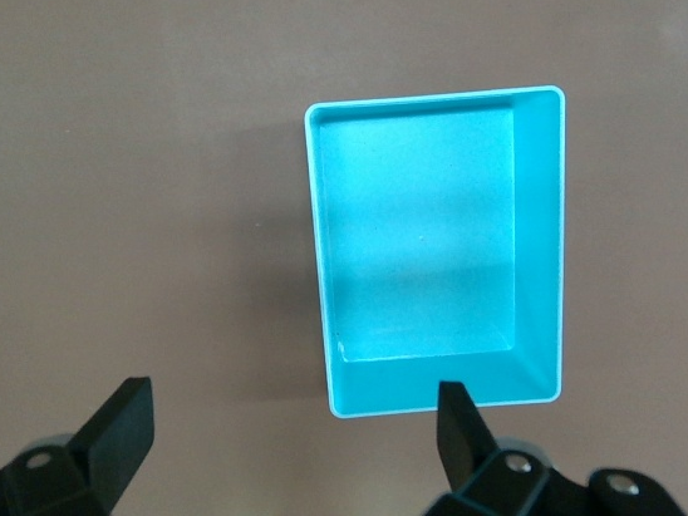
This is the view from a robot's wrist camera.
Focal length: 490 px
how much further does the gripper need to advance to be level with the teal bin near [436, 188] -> around 401 mm
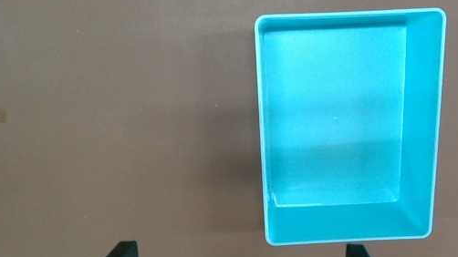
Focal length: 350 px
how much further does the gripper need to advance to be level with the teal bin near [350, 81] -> around 402 mm
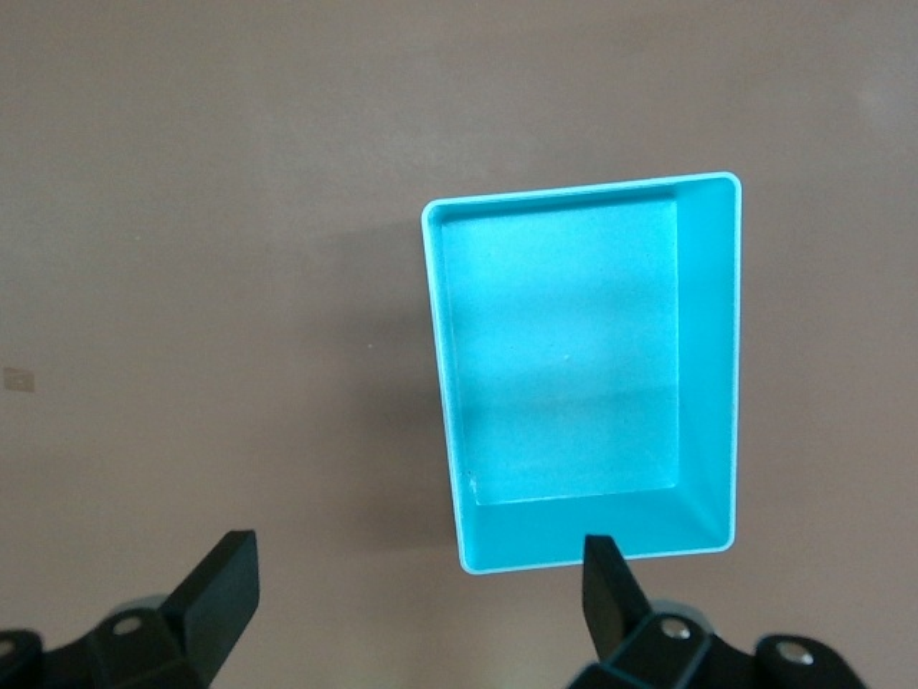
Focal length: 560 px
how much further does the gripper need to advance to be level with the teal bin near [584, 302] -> around 375 mm
